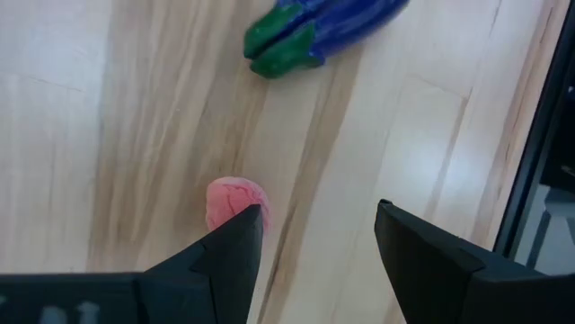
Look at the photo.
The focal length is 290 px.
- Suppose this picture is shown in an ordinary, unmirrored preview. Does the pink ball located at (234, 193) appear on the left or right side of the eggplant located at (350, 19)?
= left
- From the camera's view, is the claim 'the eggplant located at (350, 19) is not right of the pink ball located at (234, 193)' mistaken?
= yes
